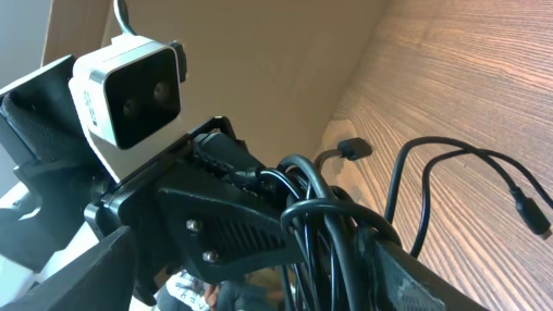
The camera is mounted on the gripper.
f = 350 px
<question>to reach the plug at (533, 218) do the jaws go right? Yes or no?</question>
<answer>Yes.</answer>
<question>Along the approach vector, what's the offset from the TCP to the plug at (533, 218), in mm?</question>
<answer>125 mm in the pointing direction.</answer>
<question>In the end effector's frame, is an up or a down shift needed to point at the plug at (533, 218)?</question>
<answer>You'd move down.</answer>
